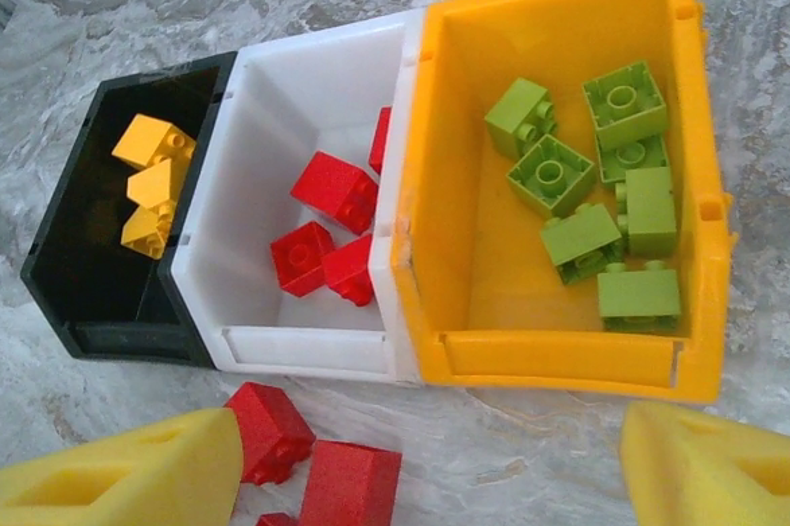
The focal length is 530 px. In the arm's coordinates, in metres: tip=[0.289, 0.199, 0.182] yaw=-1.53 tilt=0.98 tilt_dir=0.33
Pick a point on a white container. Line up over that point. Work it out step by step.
White container: at (307, 93)
Going straight down, the gripper lands at: (579, 470)
Error right in the picture ≈ -0.121 m
Error up in the picture ≈ 0.212 m
Picture right, in the arm's axes = (cos(yaw), sin(yaw)) = (cos(-1.53), sin(-1.53)) = (0.041, -0.999)
Picture up, in the arm's axes = (-sin(yaw), cos(yaw)) = (0.999, 0.041)
Move = error right * picture right + error up * picture up = -0.121 * (0.041, -0.999) + 0.212 * (0.999, 0.041) = (0.207, 0.130) m
Goal = tip + move = (0.289, 0.199) + (0.207, 0.130) = (0.496, 0.329) m
Length of the move = sqrt(0.207^2 + 0.130^2) = 0.244 m
Lined up already (within 0.02 m)? 0.244 >= 0.02, so no
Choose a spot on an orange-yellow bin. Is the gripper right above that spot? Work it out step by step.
Orange-yellow bin: at (493, 315)
Going straight down, the gripper lands at: (579, 470)
Error right in the picture ≈ -0.031 m
Error up in the picture ≈ 0.073 m
Picture right, in the arm's axes = (cos(yaw), sin(yaw)) = (cos(-1.53), sin(-1.53)) = (0.041, -0.999)
Picture up, in the arm's axes = (-sin(yaw), cos(yaw)) = (0.999, 0.041)
Move = error right * picture right + error up * picture up = -0.031 * (0.041, -0.999) + 0.073 * (0.999, 0.041) = (0.072, 0.034) m
Goal = tip + move = (0.289, 0.199) + (0.072, 0.034) = (0.361, 0.233) m
Length of the move = sqrt(0.072^2 + 0.034^2) = 0.080 m
Lined up (within 0.02 m)? 0.080 >= 0.02, so no
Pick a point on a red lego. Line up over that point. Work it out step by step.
Red lego: at (349, 499)
Going straight down, the gripper lands at: (579, 470)
Error right in the picture ≈ -0.095 m
Error up in the picture ≈ -0.009 m
Picture right, in the arm's axes = (cos(yaw), sin(yaw)) = (cos(-1.53), sin(-1.53)) = (0.041, -0.999)
Picture up, in the arm's axes = (-sin(yaw), cos(yaw)) = (0.999, 0.041)
Move = error right * picture right + error up * picture up = -0.095 * (0.041, -0.999) + (-0.009) * (0.999, 0.041) = (-0.013, 0.095) m
Goal = tip + move = (0.289, 0.199) + (-0.013, 0.095) = (0.276, 0.294) m
Length of the move = sqrt((-0.013)^2 + 0.095^2) = 0.096 m
Lined up already (within 0.02 m)? 0.096 >= 0.02, so no
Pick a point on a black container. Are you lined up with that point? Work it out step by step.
Black container: at (109, 299)
Going straight down, the gripper lands at: (579, 470)
Error right in the picture ≈ -0.279 m
Error up in the picture ≈ 0.111 m
Picture right, in the arm's axes = (cos(yaw), sin(yaw)) = (cos(-1.53), sin(-1.53)) = (0.041, -0.999)
Picture up, in the arm's axes = (-sin(yaw), cos(yaw)) = (0.999, 0.041)
Move = error right * picture right + error up * picture up = -0.279 * (0.041, -0.999) + 0.111 * (0.999, 0.041) = (0.099, 0.283) m
Goal = tip + move = (0.289, 0.199) + (0.099, 0.283) = (0.388, 0.482) m
Length of the move = sqrt(0.099^2 + 0.283^2) = 0.300 m
Lined up (within 0.02 m)? 0.300 >= 0.02, so no
